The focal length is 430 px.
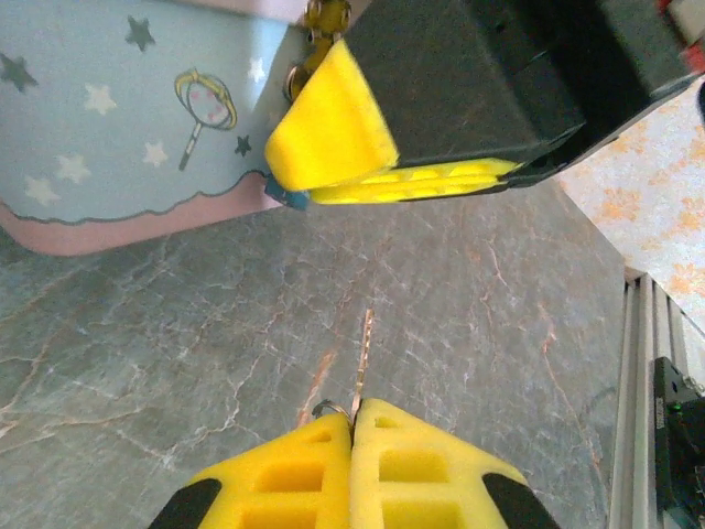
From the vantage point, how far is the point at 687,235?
0.586 m

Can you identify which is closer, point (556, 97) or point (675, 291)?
point (556, 97)

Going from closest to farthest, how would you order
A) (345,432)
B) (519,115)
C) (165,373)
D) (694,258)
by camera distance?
1. (345,432)
2. (519,115)
3. (165,373)
4. (694,258)

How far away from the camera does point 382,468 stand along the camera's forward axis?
0.070 metres

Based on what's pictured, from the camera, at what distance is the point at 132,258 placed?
0.589ft

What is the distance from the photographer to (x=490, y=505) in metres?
0.056

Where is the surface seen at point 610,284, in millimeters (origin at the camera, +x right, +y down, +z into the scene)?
(312, 23, 510)

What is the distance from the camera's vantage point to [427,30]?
0.105 metres

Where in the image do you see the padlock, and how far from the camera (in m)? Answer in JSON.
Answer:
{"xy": [290, 200], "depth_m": 0.137}

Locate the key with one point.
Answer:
(365, 352)

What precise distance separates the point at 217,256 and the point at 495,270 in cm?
24.0

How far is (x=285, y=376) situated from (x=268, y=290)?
0.044m

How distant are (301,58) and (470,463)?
121 millimetres

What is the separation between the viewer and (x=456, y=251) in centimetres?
33.9

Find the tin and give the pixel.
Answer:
(110, 132)

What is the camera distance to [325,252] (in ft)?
0.823

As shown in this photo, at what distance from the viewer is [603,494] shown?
276mm

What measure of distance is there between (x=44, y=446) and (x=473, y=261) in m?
0.294

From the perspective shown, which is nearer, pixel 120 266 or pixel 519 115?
pixel 519 115

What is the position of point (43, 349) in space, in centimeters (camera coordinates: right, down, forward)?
(-10.1, 2.8, 14.3)
